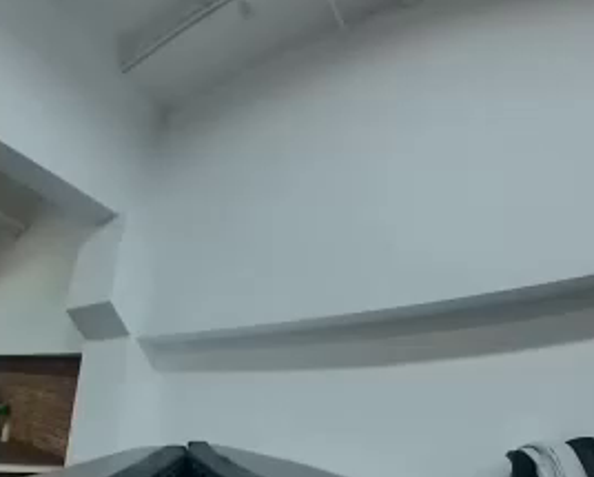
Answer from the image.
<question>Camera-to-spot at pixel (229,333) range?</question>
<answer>134 cm</answer>
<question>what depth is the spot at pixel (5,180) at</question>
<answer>255 cm</answer>
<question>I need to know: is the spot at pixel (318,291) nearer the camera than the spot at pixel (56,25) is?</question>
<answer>yes</answer>
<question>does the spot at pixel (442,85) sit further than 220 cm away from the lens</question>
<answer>no</answer>
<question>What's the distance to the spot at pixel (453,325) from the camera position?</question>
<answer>114 cm</answer>
